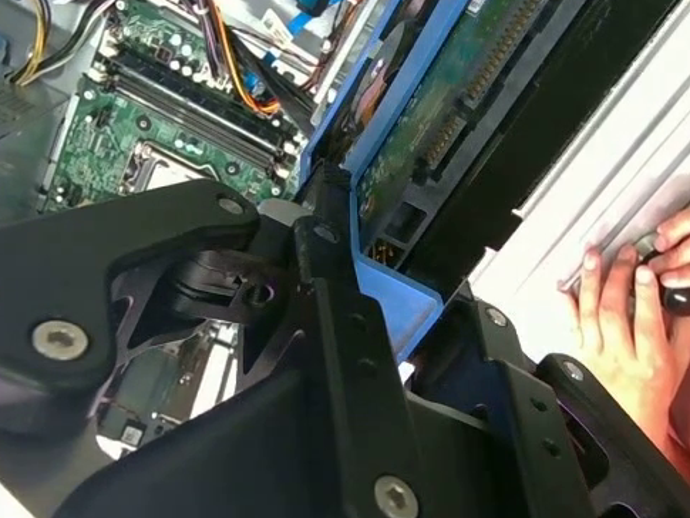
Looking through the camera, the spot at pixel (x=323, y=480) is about 69 millimeters away.
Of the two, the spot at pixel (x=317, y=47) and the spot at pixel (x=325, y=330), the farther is the spot at pixel (x=317, y=47).
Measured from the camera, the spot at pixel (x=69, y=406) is 66 millimeters away.
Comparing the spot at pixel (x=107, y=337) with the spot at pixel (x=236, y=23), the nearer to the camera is the spot at pixel (x=107, y=337).
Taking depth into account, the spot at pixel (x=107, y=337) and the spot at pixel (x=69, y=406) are 10 millimeters apart.
